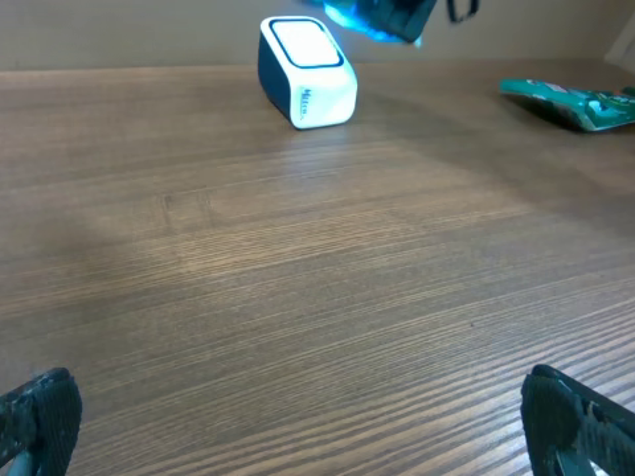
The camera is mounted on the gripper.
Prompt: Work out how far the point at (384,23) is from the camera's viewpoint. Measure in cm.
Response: 37.6

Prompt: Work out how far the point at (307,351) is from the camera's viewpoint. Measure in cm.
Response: 28.4

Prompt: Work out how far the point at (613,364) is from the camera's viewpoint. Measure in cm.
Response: 31.8

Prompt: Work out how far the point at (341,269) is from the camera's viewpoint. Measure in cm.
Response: 34.4

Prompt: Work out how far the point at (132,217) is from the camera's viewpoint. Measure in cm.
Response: 35.0

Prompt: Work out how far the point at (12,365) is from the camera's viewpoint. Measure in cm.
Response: 24.2

